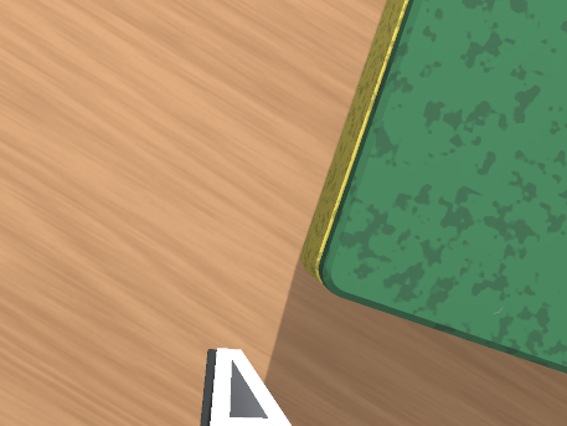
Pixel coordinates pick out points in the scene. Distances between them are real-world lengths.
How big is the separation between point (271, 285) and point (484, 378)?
42mm

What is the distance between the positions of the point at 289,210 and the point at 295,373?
0.029 m

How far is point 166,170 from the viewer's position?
11.9 cm

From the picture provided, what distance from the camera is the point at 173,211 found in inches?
4.69

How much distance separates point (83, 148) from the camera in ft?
0.386

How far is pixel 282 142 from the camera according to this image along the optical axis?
121 mm

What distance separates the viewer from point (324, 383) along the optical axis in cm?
12.2

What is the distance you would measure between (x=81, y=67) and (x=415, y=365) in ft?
0.260

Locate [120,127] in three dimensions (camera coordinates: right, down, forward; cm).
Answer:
(-2.8, -1.5, 11.8)

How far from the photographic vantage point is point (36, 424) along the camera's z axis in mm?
118

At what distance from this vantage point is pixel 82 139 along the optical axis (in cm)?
11.7

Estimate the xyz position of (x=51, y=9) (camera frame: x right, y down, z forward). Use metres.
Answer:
(-0.040, -0.035, 0.117)

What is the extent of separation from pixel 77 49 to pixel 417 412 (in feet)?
0.290

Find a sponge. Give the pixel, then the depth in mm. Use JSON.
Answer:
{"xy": [500, 175], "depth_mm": 94}

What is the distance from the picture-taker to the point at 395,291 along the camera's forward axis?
9.3 centimetres
